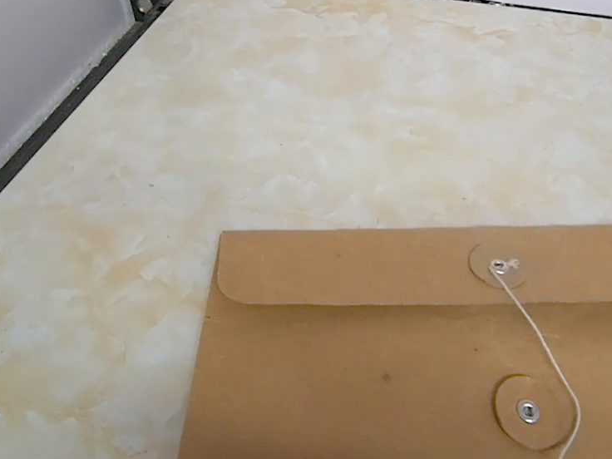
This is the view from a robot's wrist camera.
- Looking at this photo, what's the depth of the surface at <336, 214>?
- Close to 0.243 m.
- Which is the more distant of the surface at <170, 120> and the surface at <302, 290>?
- I'd go with the surface at <170, 120>.
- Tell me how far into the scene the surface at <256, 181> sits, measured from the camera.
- Roughly 0.257 m from the viewpoint.
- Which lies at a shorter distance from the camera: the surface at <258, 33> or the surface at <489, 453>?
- The surface at <489, 453>, I think.
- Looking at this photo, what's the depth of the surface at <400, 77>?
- Estimated at 0.307 m.
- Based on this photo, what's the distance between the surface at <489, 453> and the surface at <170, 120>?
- Straight line: 0.207 m.
